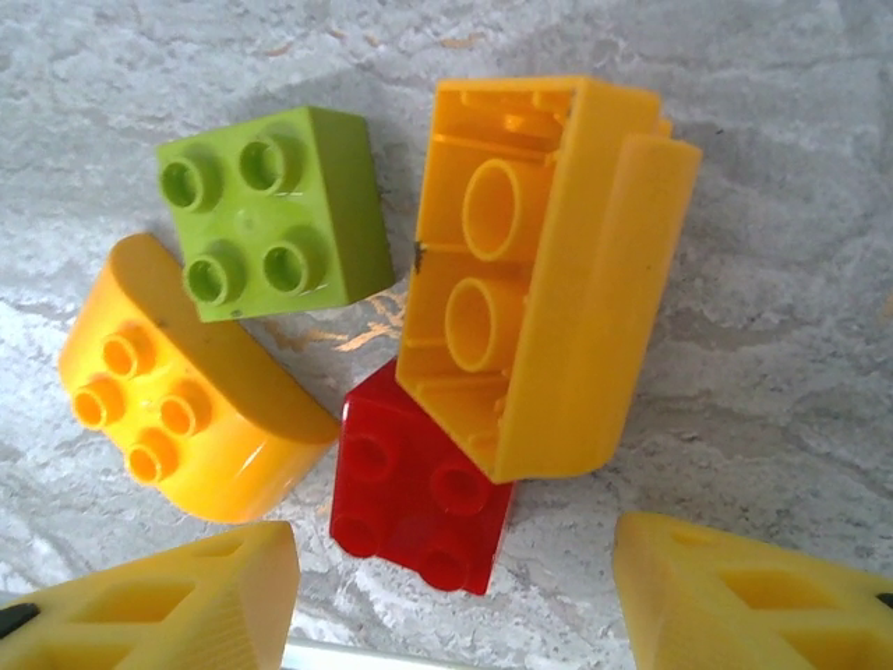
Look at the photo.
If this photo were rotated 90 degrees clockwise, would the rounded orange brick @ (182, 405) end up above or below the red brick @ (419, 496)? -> above
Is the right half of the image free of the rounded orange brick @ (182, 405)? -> yes
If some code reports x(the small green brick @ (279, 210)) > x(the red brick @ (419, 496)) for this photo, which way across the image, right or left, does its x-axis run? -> left
